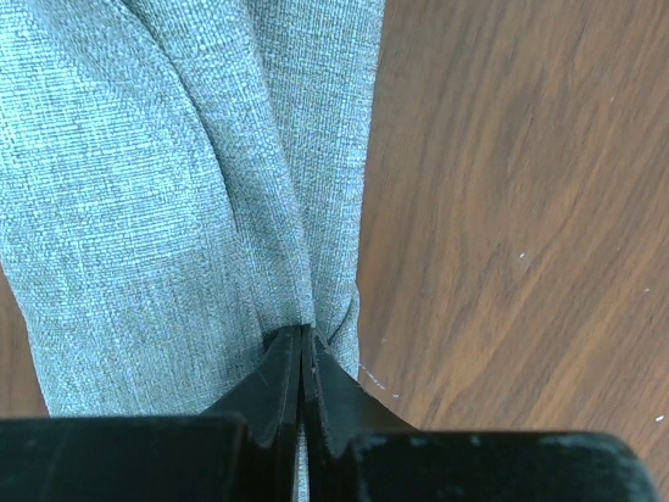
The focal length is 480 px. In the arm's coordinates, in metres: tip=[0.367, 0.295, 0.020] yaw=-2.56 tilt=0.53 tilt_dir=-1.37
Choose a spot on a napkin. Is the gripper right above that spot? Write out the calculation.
Napkin: pixel (127, 187)
Spot straight below the gripper: (296, 324)
Error right in the picture ≈ -0.044 m
Error up in the picture ≈ 0.050 m
Picture right, in the arm's axes = (cos(yaw), sin(yaw)) = (cos(-2.56), sin(-2.56)) = (-0.836, -0.549)
Picture up, in the arm's axes = (-sin(yaw), cos(yaw)) = (0.549, -0.836)
Move = error right × picture right + error up × picture up = -0.044 × (-0.836, -0.549) + 0.050 × (0.549, -0.836) = (0.064, -0.018) m
Goal = tip + move = (0.367, 0.295) + (0.064, -0.018) = (0.431, 0.277) m
Distance to move = √(0.064² + (-0.018)²) = 0.066 m
Lined up (within 0.02 m)? 0.066 ≥ 0.02, so no
